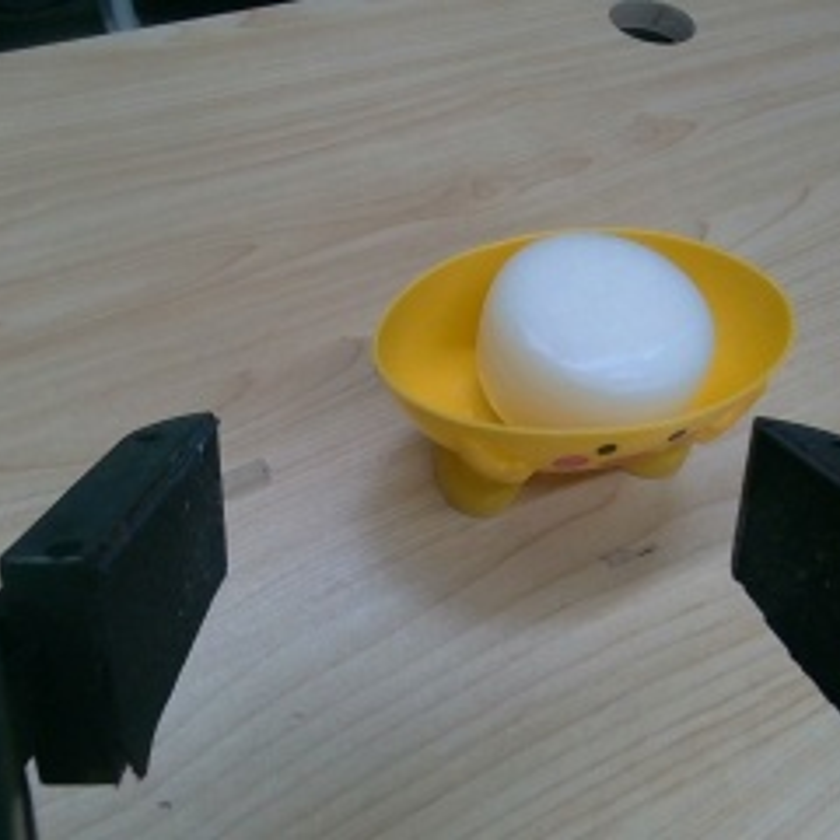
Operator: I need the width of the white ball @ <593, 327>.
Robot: 0.06 m
